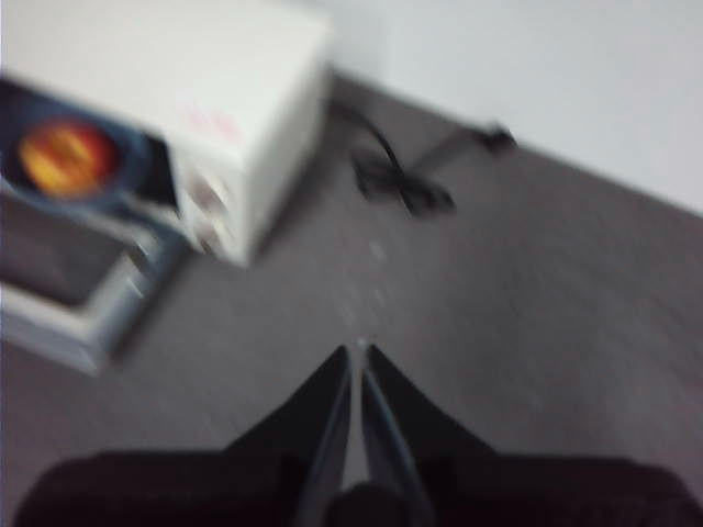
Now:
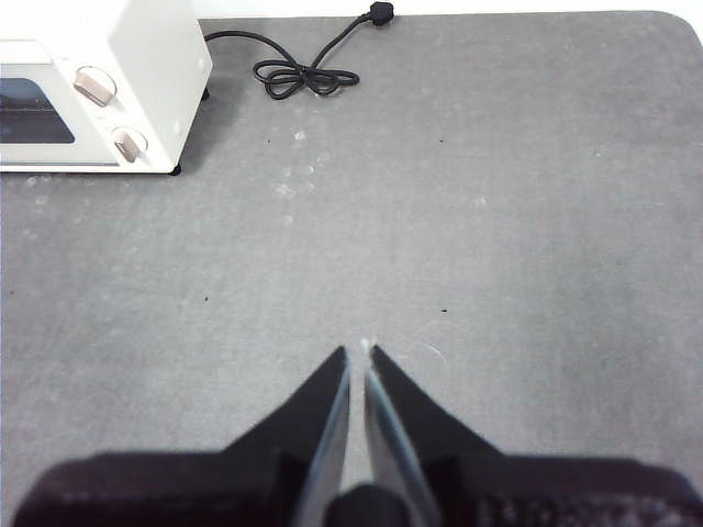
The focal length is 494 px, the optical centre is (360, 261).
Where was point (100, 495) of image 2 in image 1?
on the gripper
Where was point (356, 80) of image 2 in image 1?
[453, 204]
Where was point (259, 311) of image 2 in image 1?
hidden
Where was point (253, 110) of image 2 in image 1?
[341, 200]
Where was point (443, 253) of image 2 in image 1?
hidden
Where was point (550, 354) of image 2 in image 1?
out of view
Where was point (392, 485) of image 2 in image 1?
on the gripper
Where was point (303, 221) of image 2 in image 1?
hidden
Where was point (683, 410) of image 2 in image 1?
out of view
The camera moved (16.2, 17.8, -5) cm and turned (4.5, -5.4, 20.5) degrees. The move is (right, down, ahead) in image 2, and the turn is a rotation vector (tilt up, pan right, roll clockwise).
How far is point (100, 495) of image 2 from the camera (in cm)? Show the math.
Match in image 1: it moves with the camera, so can't triangulate
Estimated depth ~ 5.1 cm
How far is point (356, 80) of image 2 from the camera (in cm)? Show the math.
Match in image 1: (453, 204)
Lens distortion: small
Without the rotation = (453, 204) rotated by (-4.5, 5.4, -20.5) degrees = (481, 204)
Shift in x = 481 - 356 = 125 px
Pixels from centre = 481 - 360 = 121 px
Depth = (focal length * move right - pixels from centre * move ahead) / shift = (494 * 16.2 - 121 * (-5)) / 125 = (8002.8 - (-605)) / 125 = 8607.8 / 125 = 68.9 cm
